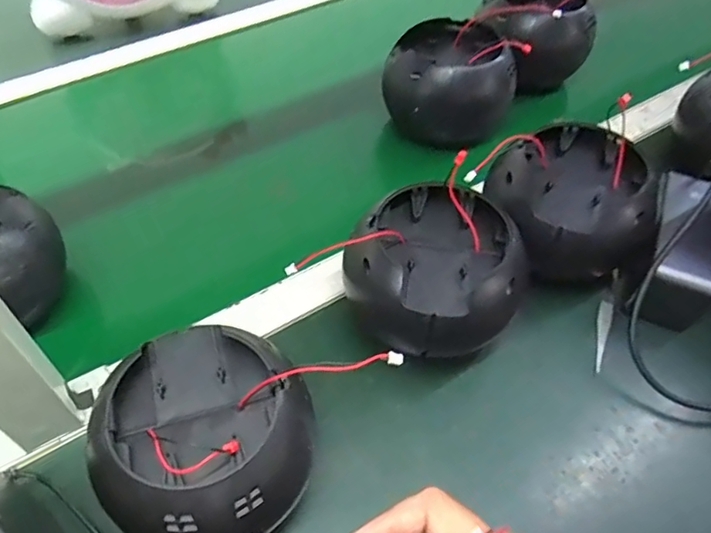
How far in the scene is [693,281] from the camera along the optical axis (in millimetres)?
422

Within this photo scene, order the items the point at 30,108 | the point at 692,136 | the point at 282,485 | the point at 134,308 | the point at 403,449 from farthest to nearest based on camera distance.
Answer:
the point at 134,308, the point at 30,108, the point at 692,136, the point at 403,449, the point at 282,485

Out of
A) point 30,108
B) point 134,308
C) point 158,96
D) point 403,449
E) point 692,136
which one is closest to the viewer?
point 403,449

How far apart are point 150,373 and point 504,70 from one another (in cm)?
42.6

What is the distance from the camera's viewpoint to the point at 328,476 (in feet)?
1.203

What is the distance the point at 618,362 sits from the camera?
43.9cm

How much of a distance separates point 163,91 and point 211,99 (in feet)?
0.247

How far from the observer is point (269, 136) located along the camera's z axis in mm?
955

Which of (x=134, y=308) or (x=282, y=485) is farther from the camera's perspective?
(x=134, y=308)

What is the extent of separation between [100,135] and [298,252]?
1.318 ft

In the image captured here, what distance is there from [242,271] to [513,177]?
2.361 ft

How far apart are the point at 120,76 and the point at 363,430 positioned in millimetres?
681

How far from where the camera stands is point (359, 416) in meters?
0.394

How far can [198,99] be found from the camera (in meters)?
0.888

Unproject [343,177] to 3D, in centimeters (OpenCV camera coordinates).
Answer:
(-2.3, -15.6, 97.6)

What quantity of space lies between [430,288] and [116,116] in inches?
26.56

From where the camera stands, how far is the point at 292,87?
0.893 m

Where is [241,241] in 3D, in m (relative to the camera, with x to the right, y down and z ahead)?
(-0.221, -0.048, 1.044)

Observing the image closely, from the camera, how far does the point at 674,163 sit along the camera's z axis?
1.886 feet

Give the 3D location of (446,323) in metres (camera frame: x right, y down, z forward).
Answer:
(0.059, 0.038, 0.365)

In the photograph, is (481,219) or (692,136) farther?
(692,136)

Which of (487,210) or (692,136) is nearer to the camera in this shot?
(487,210)

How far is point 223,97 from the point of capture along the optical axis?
2.935ft
